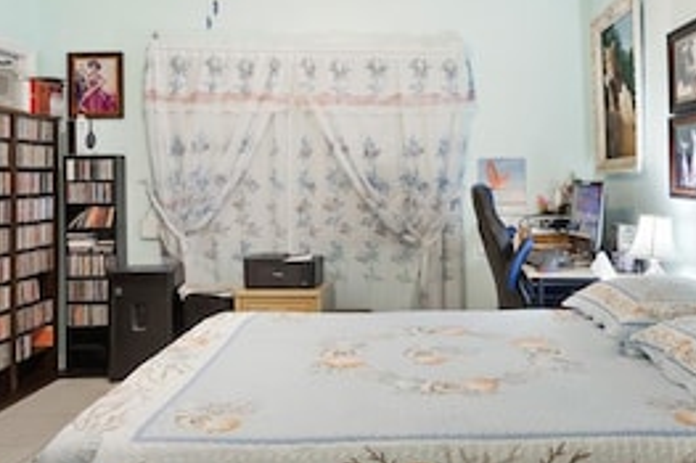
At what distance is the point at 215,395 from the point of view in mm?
1976

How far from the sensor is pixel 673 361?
197 cm

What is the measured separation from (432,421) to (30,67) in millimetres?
4044

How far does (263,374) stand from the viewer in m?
2.19

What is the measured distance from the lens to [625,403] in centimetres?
179

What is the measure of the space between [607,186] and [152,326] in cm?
279

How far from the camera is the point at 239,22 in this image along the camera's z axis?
16.1 feet

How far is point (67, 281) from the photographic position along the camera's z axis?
5.01 metres

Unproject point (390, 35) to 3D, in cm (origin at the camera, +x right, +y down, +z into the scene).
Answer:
(28, -126, 482)

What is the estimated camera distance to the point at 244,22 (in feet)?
16.0

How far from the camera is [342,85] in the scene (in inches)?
191

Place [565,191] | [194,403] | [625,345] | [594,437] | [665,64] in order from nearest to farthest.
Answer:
[594,437] → [194,403] → [625,345] → [665,64] → [565,191]

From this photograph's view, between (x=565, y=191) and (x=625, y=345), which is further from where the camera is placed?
(x=565, y=191)

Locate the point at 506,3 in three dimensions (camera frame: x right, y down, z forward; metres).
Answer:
(1.04, -1.48, 4.79)

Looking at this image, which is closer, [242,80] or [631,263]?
[631,263]

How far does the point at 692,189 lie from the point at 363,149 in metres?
2.29

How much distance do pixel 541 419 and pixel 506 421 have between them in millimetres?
79

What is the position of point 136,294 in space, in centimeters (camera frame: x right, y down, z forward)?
(-123, 36, 472)

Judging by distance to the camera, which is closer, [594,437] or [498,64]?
[594,437]

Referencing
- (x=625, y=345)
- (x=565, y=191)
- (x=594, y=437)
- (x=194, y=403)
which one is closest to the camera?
(x=594, y=437)

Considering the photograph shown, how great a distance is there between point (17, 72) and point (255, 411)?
143 inches

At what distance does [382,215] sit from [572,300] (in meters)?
2.14

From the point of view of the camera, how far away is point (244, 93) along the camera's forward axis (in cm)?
490
